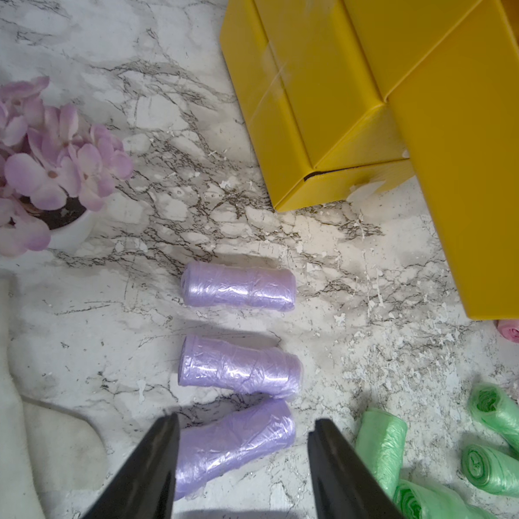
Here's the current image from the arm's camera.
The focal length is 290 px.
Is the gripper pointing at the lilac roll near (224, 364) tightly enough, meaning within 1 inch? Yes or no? no
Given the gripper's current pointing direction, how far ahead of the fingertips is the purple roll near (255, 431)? 3 inches
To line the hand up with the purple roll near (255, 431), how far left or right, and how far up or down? right 0 inches, down 5 inches
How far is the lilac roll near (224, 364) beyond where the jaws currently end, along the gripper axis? 4 inches
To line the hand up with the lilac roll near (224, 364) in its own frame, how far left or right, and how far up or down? left 1 inch, down 3 inches
